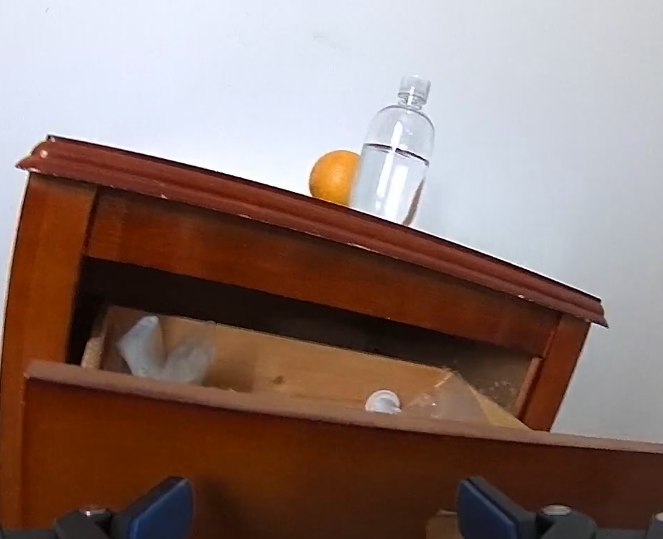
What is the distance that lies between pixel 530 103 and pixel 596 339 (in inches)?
20.65

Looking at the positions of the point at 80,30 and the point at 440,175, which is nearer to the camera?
the point at 80,30

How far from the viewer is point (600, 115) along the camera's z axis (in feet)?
3.061

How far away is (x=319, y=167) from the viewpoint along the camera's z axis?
0.507 m

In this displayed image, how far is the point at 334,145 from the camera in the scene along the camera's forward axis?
0.762m

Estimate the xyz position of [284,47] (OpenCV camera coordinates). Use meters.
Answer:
(-0.066, -0.324, 0.711)

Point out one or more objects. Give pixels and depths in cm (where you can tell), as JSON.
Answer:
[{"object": "orange", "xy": [333, 176], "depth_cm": 49.6}, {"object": "crumpled clear plastic bag", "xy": [147, 350]}, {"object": "clear water bottle", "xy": [398, 155]}]

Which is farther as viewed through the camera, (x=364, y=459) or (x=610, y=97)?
(x=610, y=97)

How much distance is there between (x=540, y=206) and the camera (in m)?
0.915

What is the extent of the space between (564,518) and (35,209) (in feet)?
1.022

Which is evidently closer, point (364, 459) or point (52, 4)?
point (364, 459)

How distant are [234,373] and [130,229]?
0.200 meters

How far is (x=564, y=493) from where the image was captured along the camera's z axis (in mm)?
215

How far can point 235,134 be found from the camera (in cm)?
70.9

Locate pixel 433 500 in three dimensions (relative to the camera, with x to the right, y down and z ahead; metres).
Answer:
(0.039, 0.087, 0.183)

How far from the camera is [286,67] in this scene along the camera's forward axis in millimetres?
717

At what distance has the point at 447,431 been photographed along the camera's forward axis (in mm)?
183

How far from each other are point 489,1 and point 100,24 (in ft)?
2.052
